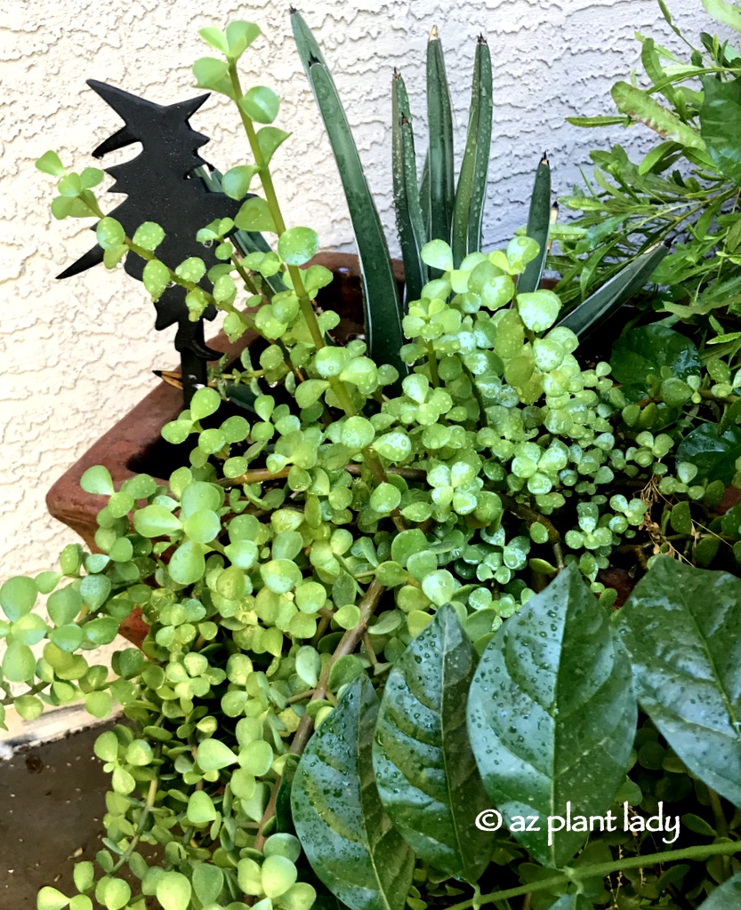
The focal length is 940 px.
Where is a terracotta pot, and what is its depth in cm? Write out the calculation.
Position in the image: (164, 406)
Edge pixels: (68, 526), (399, 264)
Size in the image = √((399 - 68)² + (526 - 264)²) = 422 px
Real size ≈ 32.3 cm
Distance from the camera = focal length × real size / size in the image = 940 × 32.3 / 422 = 71.9 cm
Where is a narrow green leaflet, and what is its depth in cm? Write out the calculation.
Position in the image: (552, 714)
Edge pixels: (544, 864), (563, 571)
Size in the image = √((563 - 544)² + (864 - 571)²) = 294 px
Real size ≈ 13.3 cm
Distance from the camera = focal length × real size / size in the image = 940 × 13.3 / 294 = 42.5 cm
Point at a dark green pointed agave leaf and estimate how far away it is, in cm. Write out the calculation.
Position in the image: (359, 209)
Edge pixels: (299, 14), (403, 375)
Size in the image = √((403 - 299)² + (375 - 14)²) = 376 px
Real size ≈ 27.1 cm
Distance from the camera = focal length × real size / size in the image = 940 × 27.1 / 376 = 67.8 cm
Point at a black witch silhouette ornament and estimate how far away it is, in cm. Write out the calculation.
Position in the image: (167, 207)
Edge pixels: (142, 99), (189, 402)
Size in the image = √((189 - 142)² + (402 - 99)²) = 307 px
Real size ≈ 19.4 cm
Distance from the camera = focal length × real size / size in the image = 940 × 19.4 / 307 = 59.4 cm
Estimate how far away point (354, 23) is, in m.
0.841
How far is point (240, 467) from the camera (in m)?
0.566
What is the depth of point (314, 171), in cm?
91.7
